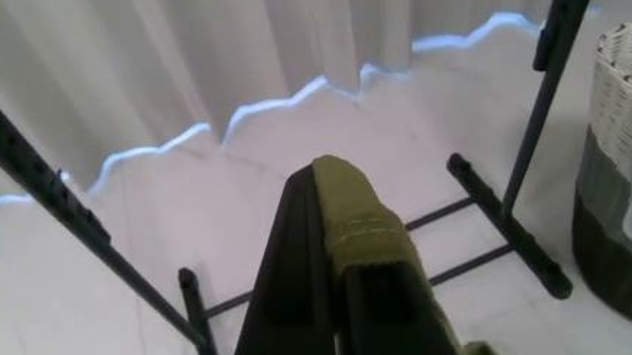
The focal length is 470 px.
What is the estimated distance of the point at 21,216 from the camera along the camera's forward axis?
1.29m

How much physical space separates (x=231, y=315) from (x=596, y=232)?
738 millimetres

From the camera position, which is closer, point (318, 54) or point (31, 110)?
point (31, 110)

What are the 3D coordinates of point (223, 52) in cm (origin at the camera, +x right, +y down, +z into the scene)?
(-24.4, -33.1, 123.8)

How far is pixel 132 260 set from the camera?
3.764 feet

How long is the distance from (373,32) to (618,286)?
33.34 inches

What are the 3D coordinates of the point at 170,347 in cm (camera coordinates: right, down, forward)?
(-31.7, 37.0, 99.3)

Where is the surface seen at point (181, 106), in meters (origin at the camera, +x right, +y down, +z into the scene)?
(-0.379, -0.202, 1.310)

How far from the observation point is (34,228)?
1252mm

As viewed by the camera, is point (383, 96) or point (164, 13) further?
point (383, 96)

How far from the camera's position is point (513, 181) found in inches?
37.58

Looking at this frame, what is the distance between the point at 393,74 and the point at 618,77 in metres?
0.79

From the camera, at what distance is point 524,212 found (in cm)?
109.0

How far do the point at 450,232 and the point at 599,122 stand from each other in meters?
0.40

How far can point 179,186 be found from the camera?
4.198 feet

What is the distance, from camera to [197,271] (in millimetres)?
1105

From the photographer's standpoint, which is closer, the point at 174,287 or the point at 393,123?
the point at 174,287

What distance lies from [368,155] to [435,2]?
0.49 metres

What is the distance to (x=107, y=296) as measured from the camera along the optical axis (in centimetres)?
109.0

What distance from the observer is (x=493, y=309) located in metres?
0.97

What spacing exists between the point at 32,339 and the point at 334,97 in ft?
3.35

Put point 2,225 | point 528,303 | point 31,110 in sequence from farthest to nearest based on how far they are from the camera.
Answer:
1. point 2,225
2. point 31,110
3. point 528,303

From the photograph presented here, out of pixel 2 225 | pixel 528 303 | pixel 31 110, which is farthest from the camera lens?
pixel 2 225
